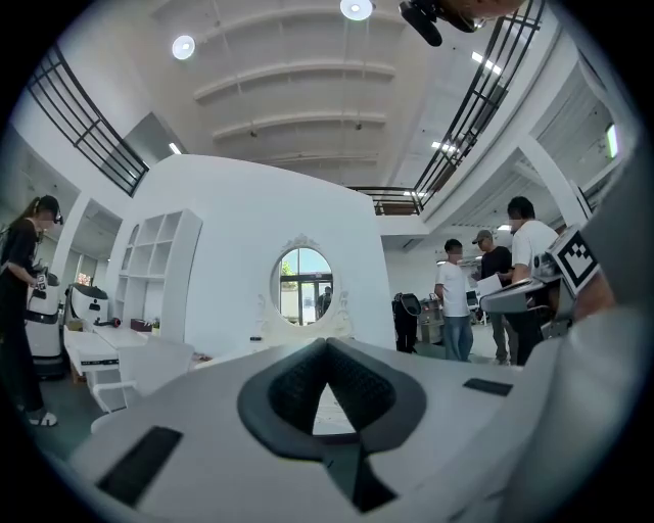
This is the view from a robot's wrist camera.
Determine whether the surface at (x=414, y=190) is positioned farther from the camera than the surface at (x=321, y=142). Write 1 for yes and 0 for no. 0
How far does the surface at (x=261, y=276) lie from the point of view of this shot in feet? Round it. ~4 ft.
How far from the camera would you say the surface at (x=280, y=218) is in feet? Round it. ~4 ft.
